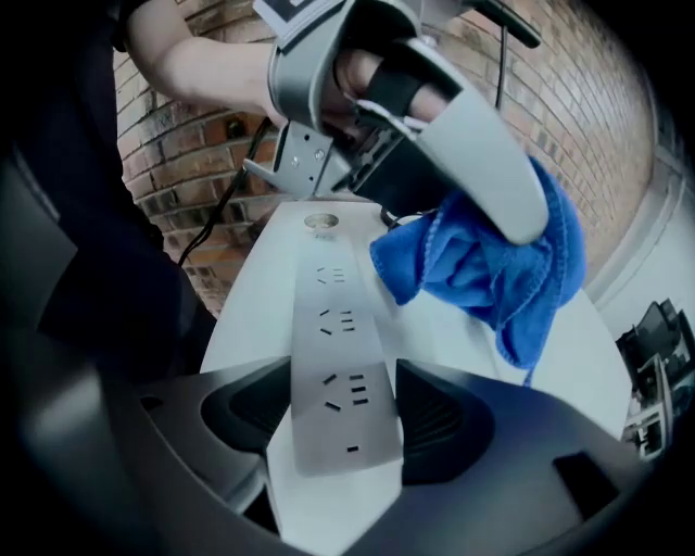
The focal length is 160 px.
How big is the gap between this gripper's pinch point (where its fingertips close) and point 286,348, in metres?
0.041

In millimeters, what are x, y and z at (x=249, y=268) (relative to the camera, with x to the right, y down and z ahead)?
(-114, -8, 174)

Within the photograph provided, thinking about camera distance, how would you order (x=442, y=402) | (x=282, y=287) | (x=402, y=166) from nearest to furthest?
(x=442, y=402)
(x=402, y=166)
(x=282, y=287)

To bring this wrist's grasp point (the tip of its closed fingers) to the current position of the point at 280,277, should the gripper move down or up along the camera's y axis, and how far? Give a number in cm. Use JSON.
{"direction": "up", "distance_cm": 5.1}

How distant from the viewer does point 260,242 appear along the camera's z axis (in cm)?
21.1

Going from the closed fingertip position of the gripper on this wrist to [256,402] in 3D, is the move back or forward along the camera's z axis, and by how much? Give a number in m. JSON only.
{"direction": "back", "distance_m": 0.050}

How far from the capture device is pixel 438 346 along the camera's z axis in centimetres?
12.3

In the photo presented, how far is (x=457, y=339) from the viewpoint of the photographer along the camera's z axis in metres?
0.128

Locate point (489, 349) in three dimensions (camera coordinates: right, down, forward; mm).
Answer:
(136, 71, 119)

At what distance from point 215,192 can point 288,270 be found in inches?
12.10

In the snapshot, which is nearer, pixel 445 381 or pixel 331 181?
pixel 445 381

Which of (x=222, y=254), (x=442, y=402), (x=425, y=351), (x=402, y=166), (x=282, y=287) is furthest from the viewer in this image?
(x=222, y=254)

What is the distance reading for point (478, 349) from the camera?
0.394ft

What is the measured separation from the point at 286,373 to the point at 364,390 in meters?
0.044

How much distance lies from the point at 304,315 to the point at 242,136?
35.0 cm

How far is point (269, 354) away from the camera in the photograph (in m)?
0.111

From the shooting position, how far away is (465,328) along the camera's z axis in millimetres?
136

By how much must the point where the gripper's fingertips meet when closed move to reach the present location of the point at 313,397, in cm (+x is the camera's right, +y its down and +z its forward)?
(-1.0, 1.1, -3.4)

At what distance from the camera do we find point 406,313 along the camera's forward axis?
147 millimetres

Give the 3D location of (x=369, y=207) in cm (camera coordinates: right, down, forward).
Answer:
(4.7, -13.6, 31.5)

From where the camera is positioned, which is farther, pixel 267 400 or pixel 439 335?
pixel 439 335

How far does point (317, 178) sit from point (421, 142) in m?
0.056

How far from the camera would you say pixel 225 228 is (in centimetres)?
34.5

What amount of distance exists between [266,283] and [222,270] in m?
0.414

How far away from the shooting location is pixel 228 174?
0.262 metres

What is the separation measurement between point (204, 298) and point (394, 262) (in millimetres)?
736

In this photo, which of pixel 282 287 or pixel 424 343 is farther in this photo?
pixel 282 287
